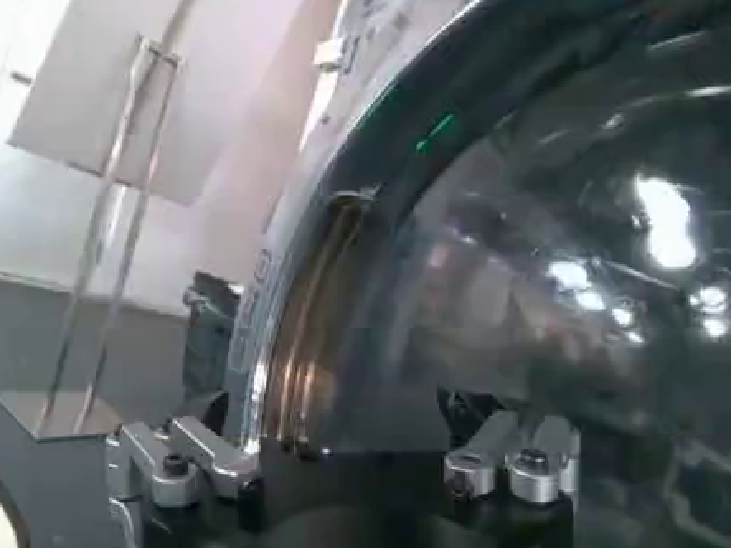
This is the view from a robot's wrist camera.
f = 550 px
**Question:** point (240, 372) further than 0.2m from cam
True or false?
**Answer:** True.

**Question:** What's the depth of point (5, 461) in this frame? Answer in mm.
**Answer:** Approximately 1078mm.

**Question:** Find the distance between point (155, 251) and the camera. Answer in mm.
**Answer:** Approximately 3238mm.

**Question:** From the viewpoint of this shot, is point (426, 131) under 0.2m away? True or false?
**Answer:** False.

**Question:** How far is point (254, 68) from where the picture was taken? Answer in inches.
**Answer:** Approximately 63.8in.

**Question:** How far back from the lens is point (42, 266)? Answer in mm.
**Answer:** Approximately 3000mm.

